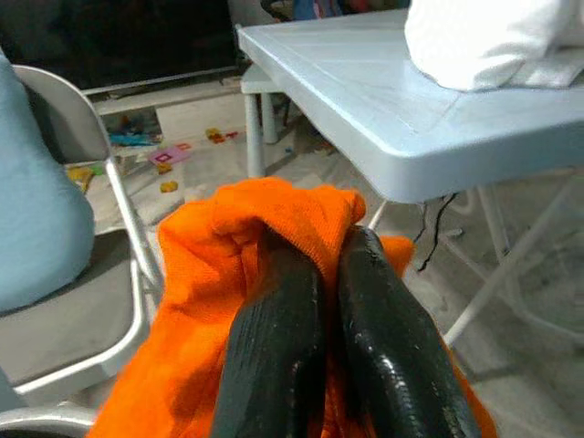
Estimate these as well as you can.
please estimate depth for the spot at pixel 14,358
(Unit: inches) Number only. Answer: 20.9
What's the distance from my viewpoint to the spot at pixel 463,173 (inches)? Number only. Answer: 11.2
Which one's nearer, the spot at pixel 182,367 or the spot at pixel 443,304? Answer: spot at pixel 182,367
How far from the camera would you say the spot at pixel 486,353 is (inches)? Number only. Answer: 35.5
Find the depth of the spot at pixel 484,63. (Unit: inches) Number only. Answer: 13.9
